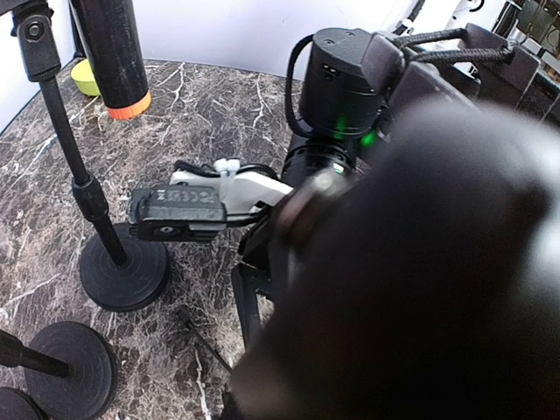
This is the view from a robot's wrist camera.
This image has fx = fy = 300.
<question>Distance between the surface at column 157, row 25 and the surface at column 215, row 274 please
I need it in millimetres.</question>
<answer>620 mm.</answer>
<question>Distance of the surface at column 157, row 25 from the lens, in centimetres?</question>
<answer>59.5 cm.</answer>
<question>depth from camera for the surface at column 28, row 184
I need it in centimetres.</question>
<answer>34.7 cm.</answer>
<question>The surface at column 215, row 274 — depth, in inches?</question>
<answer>13.1 in.</answer>
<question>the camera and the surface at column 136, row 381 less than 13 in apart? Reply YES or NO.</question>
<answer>YES.</answer>
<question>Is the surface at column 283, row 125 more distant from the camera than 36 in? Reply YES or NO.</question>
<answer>NO.</answer>
